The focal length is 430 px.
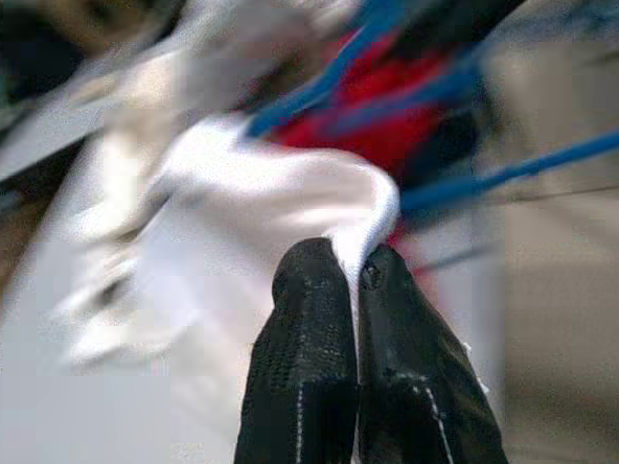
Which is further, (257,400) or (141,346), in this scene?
(141,346)

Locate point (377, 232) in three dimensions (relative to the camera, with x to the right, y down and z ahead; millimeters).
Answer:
(14, 0, 85)

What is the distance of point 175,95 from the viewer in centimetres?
30.0

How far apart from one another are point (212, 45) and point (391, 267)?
24.2cm

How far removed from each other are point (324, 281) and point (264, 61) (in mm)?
249

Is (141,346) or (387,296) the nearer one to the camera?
(387,296)

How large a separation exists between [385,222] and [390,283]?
0.020 meters

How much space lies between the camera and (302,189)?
4.47 inches

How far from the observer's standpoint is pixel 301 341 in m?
0.061

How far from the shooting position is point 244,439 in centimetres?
5.5

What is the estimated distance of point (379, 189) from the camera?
0.310 feet

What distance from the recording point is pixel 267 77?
0.973 feet

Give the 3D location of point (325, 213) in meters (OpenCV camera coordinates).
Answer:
(0.004, -0.005, 0.106)

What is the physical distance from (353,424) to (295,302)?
0.020m

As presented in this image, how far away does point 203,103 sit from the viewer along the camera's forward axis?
30.6 cm

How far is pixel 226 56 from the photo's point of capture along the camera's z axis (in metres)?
0.275

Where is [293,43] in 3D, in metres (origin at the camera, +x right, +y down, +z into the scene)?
(-0.011, -0.128, 0.282)

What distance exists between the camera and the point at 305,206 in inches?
4.44
